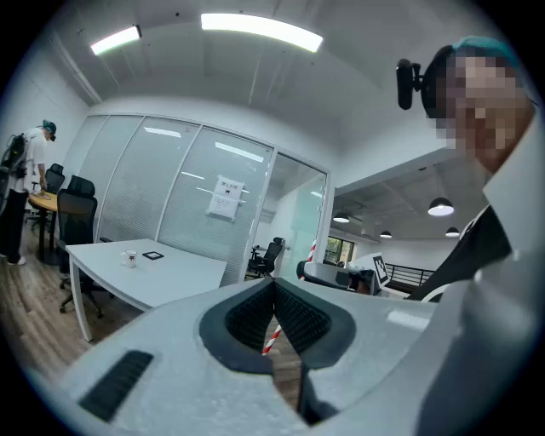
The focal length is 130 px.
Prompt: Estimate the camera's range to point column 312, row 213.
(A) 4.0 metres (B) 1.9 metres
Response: (B)

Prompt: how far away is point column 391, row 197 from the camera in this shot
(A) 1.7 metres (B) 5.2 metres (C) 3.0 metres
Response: (C)

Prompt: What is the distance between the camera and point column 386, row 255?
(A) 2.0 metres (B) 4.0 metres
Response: (B)

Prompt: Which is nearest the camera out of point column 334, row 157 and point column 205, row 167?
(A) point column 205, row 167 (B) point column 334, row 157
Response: (A)

